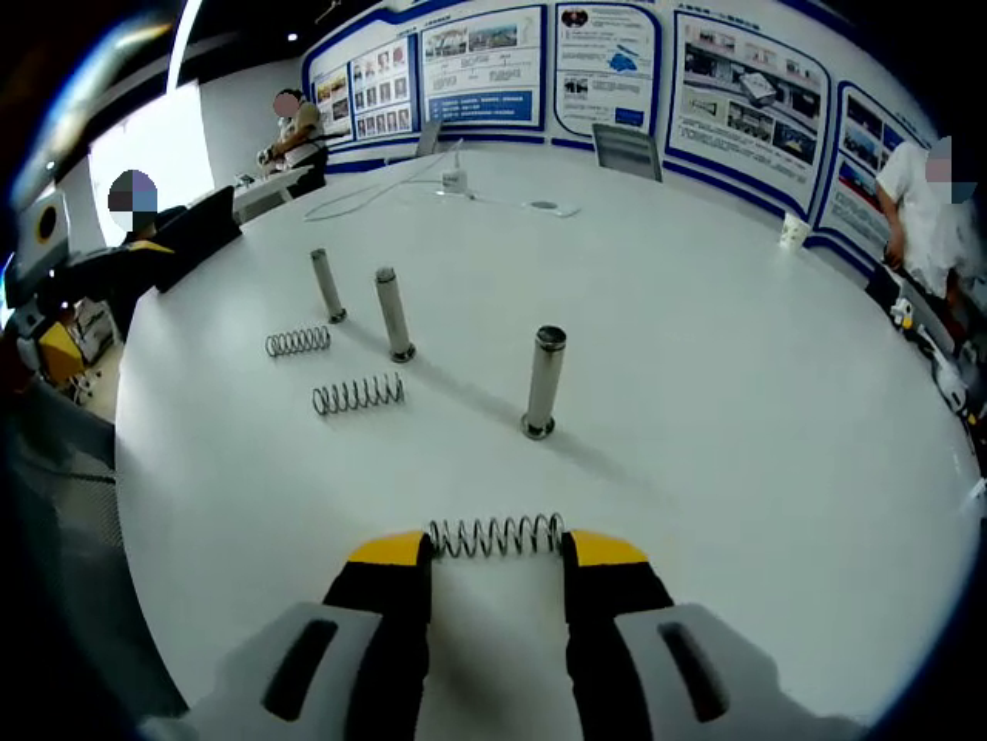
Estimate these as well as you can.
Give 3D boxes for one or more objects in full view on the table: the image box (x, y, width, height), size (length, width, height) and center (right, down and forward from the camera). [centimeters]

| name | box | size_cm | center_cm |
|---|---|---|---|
| silver metal pin | [521, 326, 45, 114] | [1.3, 1.2, 5.8] | [2.1, 0.9, 13.7] |

